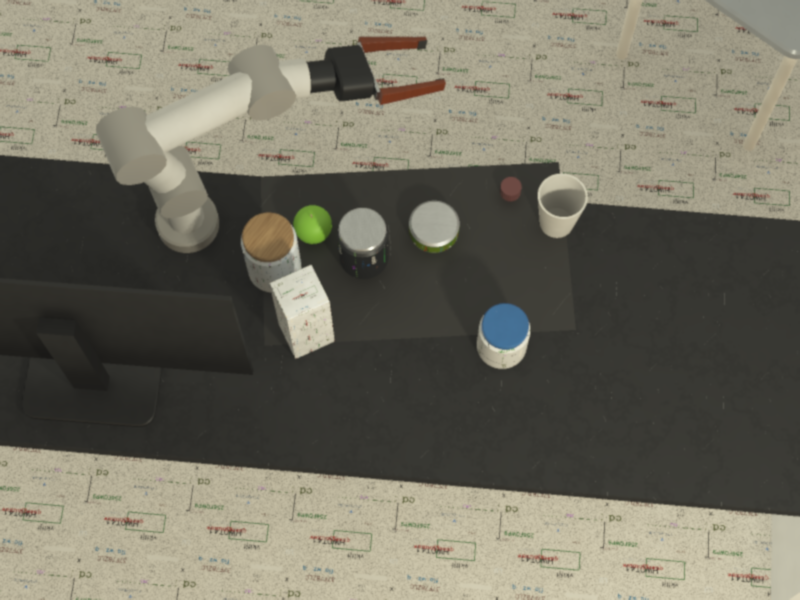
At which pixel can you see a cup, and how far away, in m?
(560, 204), 2.554 m

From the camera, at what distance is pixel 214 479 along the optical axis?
3.268 meters

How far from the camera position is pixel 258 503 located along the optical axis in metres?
3.248

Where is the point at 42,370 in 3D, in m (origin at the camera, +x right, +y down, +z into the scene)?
(-0.587, 0.116, 2.457)

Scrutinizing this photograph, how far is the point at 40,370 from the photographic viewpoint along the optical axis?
245.7 cm

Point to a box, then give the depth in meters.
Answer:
(303,311), 2.303 meters

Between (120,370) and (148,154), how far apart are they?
16.98 inches

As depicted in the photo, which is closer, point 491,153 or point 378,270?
point 378,270

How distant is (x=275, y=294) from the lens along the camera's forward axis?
231.3 cm

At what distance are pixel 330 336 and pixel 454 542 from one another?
0.922 meters

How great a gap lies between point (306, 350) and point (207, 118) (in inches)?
16.99

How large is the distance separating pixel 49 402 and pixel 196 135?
1.705ft

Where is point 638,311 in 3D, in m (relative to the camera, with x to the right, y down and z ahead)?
(0.399, 0.019, 2.503)

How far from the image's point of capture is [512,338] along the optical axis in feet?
7.793

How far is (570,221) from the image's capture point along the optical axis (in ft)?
8.096

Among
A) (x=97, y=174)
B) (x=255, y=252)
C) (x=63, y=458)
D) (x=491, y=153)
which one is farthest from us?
(x=491, y=153)

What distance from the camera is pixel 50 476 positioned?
3.271 meters

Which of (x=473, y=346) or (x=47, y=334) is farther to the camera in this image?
(x=473, y=346)

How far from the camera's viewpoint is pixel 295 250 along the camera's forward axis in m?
2.419
